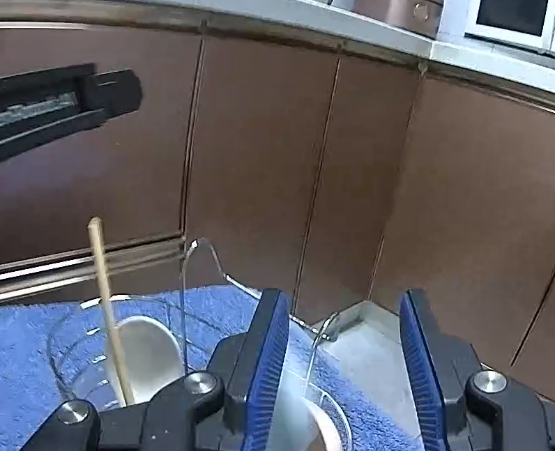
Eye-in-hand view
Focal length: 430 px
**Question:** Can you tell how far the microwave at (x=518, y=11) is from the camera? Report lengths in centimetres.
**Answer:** I'd say 111.9cm.

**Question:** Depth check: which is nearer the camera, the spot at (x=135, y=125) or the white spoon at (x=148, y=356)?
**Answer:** The white spoon at (x=148, y=356) is in front.

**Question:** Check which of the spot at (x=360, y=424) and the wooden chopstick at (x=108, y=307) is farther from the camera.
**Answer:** Farther: the spot at (x=360, y=424)

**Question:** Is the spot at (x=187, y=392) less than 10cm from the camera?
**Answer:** yes

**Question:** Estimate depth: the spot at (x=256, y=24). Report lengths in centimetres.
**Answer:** It's 58.3cm away.

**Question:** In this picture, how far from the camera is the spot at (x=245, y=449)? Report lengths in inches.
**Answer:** 2.6in from the camera.

